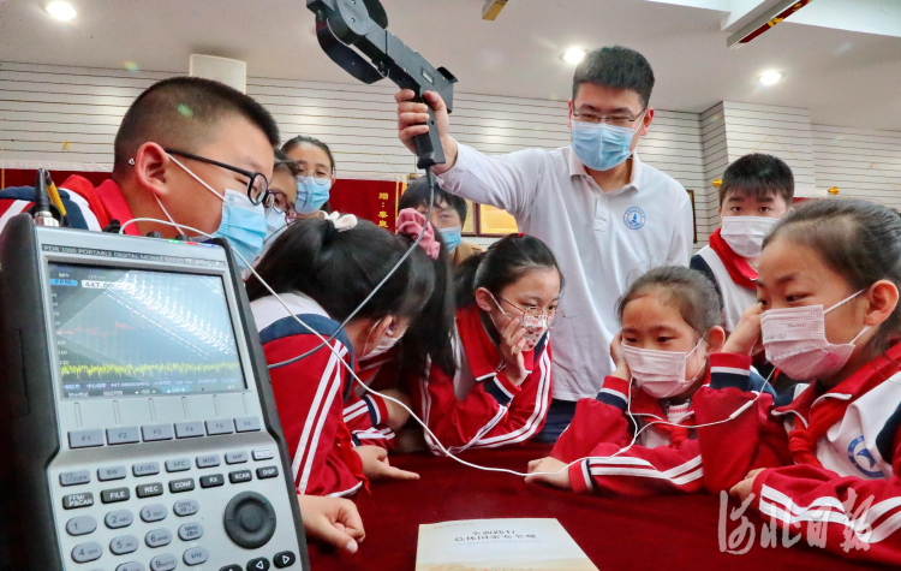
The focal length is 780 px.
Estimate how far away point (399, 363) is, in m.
1.438
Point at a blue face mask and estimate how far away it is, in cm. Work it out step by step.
Pixel: (236, 221)
Opposite edges: (169, 155), (262, 250)
Apparent size = √((262 - 169)² + (250 - 155)²) = 133 px
Real size ≈ 16.9 cm
Depth = focal length × real size / apparent size = 780 × 16.9 / 133 = 99.1 cm
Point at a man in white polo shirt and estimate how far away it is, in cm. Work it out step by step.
Pixel: (579, 208)
Opposite edges: (579, 64), (597, 392)
Apparent size = √((597 - 579)² + (392 - 64)²) = 328 px
Real size ≈ 66.8 cm
Depth = focal length × real size / apparent size = 780 × 66.8 / 328 = 158.9 cm
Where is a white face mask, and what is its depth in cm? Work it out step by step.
Pixel: (804, 341)
Opposite edges: (761, 331), (852, 352)
Apparent size = √((852 - 761)² + (352 - 331)²) = 93 px
Real size ≈ 11.2 cm
Depth = focal length × real size / apparent size = 780 × 11.2 / 93 = 93.9 cm
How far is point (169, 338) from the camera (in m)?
0.627
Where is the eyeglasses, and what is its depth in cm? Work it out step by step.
Pixel: (252, 177)
Opposite edges: (162, 149), (269, 194)
Apparent size = √((269 - 162)² + (194 - 149)²) = 116 px
Real size ≈ 14.8 cm
Depth = focal length × real size / apparent size = 780 × 14.8 / 116 = 99.5 cm
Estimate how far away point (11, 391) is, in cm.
55.1
